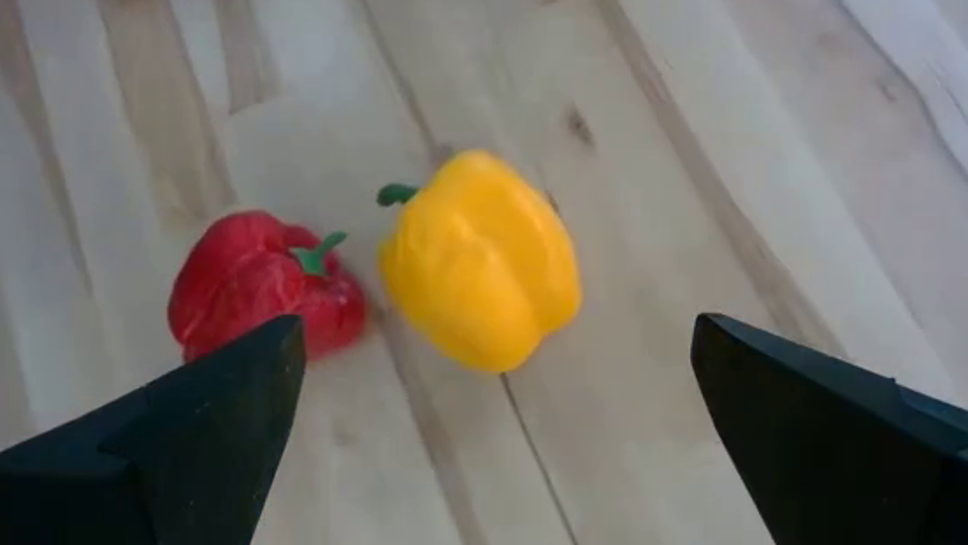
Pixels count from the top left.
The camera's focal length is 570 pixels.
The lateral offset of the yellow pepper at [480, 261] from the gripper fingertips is 0.3 centimetres to the left.
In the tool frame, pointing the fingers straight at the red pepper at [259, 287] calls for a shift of 8.7 centimetres to the left and 3.4 centimetres down.
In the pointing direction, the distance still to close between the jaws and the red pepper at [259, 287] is 10.5 centimetres.
